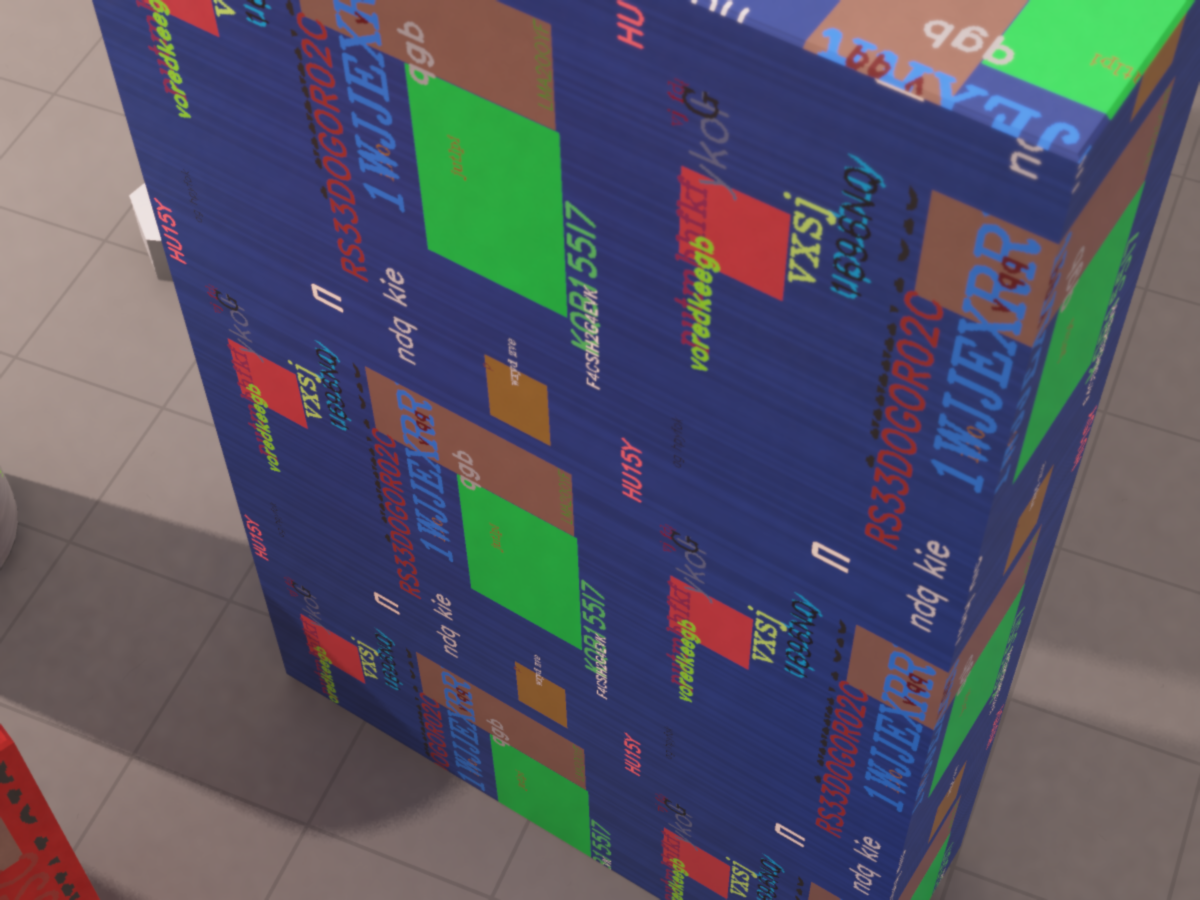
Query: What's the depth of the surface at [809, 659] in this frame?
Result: 388 mm
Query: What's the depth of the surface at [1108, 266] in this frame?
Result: 312 mm
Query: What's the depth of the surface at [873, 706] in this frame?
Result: 387 mm
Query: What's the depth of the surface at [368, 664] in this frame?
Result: 528 mm
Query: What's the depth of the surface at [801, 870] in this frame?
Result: 461 mm
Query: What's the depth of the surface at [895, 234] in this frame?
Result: 285 mm
